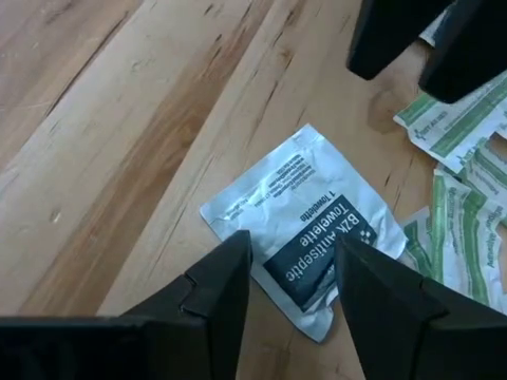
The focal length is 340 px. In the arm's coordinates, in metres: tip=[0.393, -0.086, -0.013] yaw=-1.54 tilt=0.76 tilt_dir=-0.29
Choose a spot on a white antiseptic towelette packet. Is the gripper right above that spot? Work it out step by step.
White antiseptic towelette packet: at (297, 238)
Spot straight below the gripper: (291, 252)
Gap right in the image ≈ -0.001 m
Gap up in the image ≈ 0.003 m
Image right, in the arm's axes = (cos(yaw), sin(yaw)) = (cos(-1.54), sin(-1.54)) = (0.031, -1.000)
Image up, in the arm's axes = (-sin(yaw), cos(yaw)) = (1.000, 0.031)
Move = gap right * image right + gap up * image up = -0.001 * (0.031, -1.000) + 0.003 * (1.000, 0.031) = (0.003, 0.001) m
Goal = tip + move = (0.393, -0.086) + (0.003, 0.001) = (0.396, -0.085) m
Length of the move = sqrt(0.003^2 + 0.001^2) = 0.003 m
Lined up (within 0.02 m)? 0.003 < 0.02, so yes
